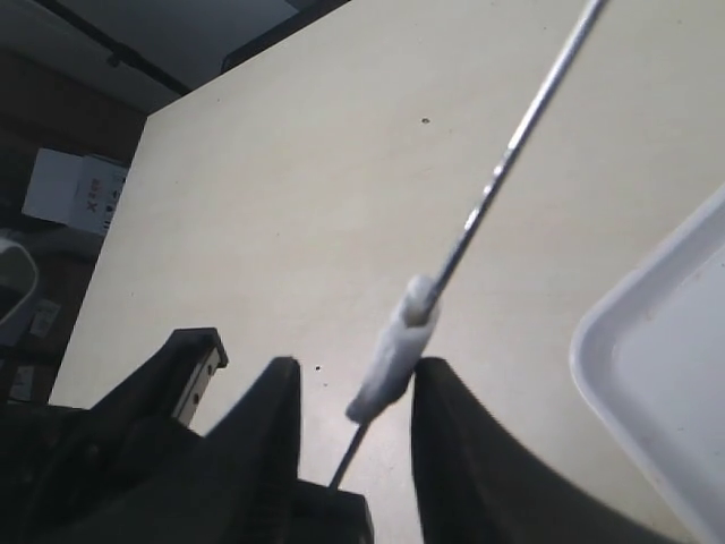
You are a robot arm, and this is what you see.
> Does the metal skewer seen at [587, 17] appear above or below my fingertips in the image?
above
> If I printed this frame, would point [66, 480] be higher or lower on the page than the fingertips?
lower
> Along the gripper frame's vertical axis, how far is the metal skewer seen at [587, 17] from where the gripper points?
0.084 m up
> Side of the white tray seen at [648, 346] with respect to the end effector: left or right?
right
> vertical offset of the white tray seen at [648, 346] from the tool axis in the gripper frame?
0.062 m down
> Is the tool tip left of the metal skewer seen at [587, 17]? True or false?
true
